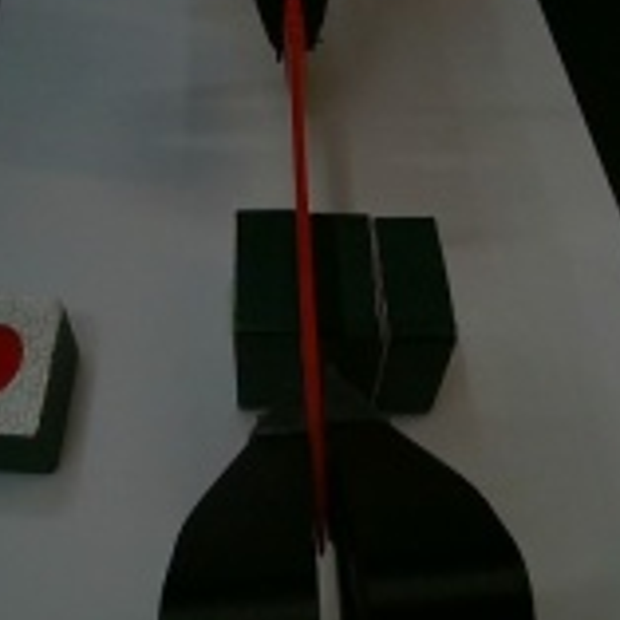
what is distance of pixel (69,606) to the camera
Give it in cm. 15.5 cm, roughly.
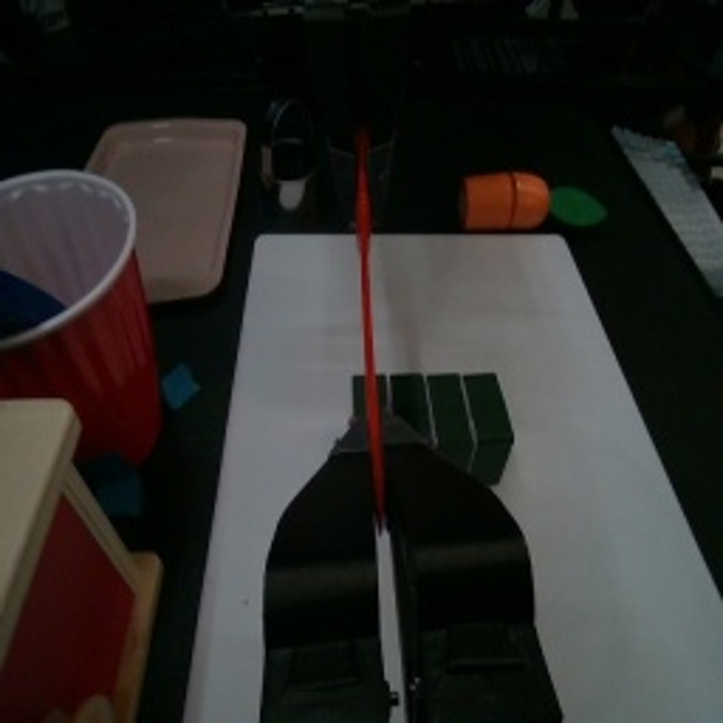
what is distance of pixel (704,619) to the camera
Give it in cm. 20.5 cm, roughly.
